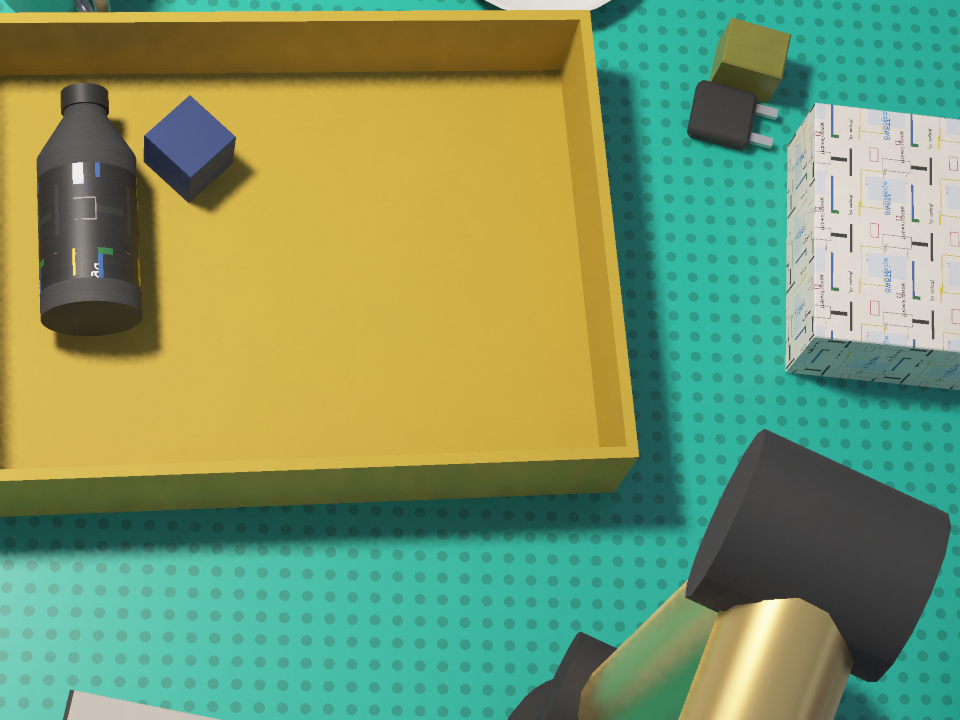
the depth at the cube at (189, 148)? [m]
Answer: 1.5 meters
distance from camera to pixel (200, 113)? [m]
Answer: 1.5 meters
Judging from the image, how far is the cube at (189, 148) from the bottle at (88, 221)? [m]
Answer: 0.1 meters
Tell me how far into the scene the bottle at (88, 221) sits, measured from the camera. [m]
Answer: 1.4 meters
What depth does the camera see the plug at (727, 116) at? [m]
Answer: 1.6 meters
What is the true 3D distance from the plug at (727, 116) to pixel (180, 481)? [m]
Answer: 0.5 meters
More than 4 meters between the camera and pixel (620, 145)?
Answer: No
is pixel (267, 312) closer than 1 meter to the camera
Answer: No
